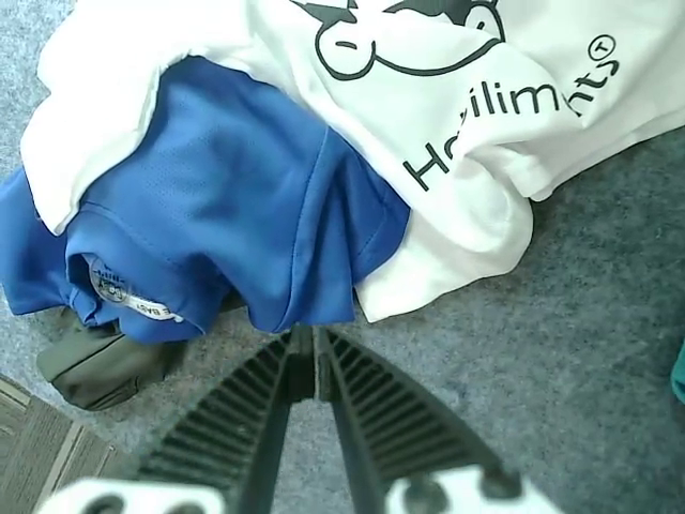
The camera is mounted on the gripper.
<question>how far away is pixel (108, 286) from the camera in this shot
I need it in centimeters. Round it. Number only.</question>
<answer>22</answer>
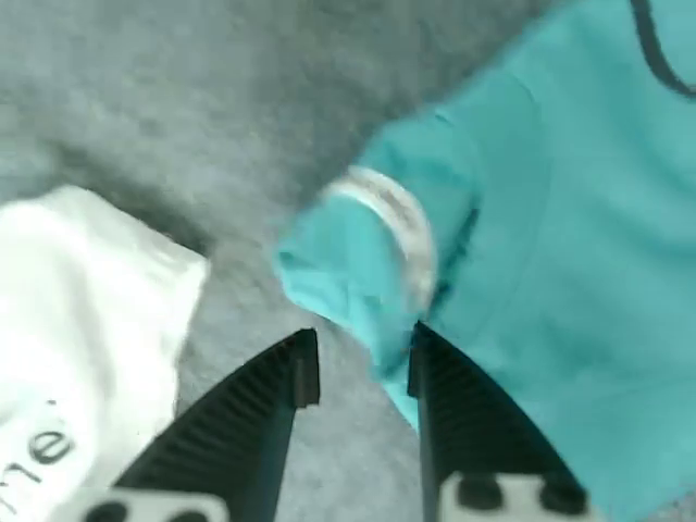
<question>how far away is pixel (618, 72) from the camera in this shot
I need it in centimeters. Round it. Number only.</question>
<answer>14</answer>
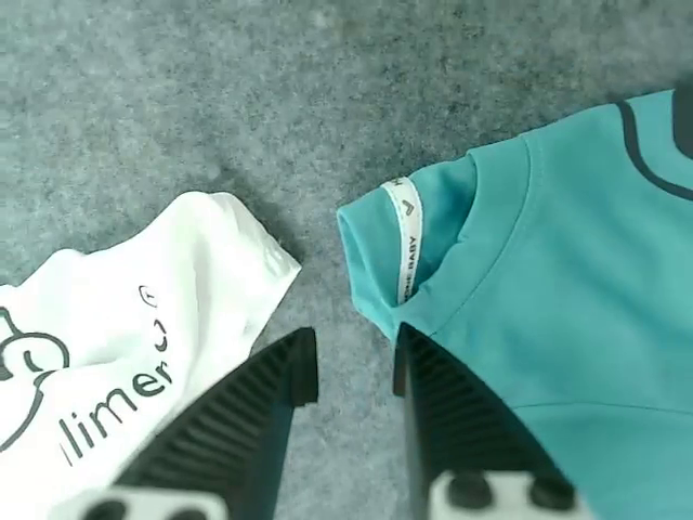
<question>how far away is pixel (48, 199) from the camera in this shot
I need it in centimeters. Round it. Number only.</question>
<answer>21</answer>
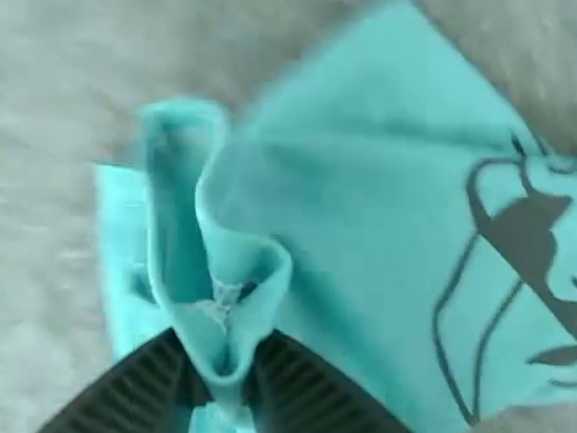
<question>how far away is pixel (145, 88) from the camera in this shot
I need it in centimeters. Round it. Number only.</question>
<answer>23</answer>
